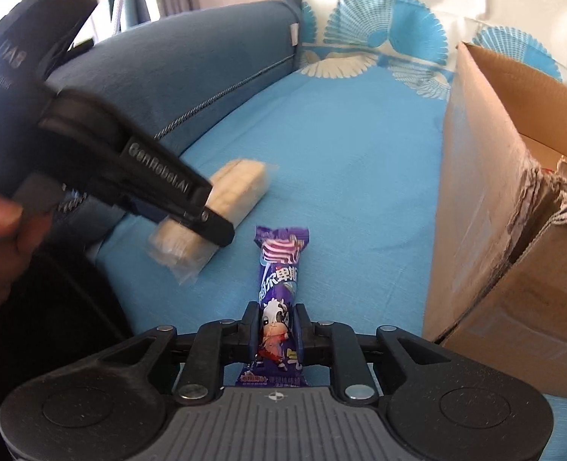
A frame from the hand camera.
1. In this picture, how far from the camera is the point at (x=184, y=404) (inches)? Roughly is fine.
2 in
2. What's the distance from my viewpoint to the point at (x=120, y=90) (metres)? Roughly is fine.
0.22 m
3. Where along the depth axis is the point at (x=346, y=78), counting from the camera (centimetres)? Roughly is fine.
47 cm
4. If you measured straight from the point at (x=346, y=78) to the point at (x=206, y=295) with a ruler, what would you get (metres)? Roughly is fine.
0.48 m
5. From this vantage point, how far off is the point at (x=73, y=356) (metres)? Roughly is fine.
0.13 m
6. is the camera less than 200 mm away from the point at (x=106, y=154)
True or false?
true
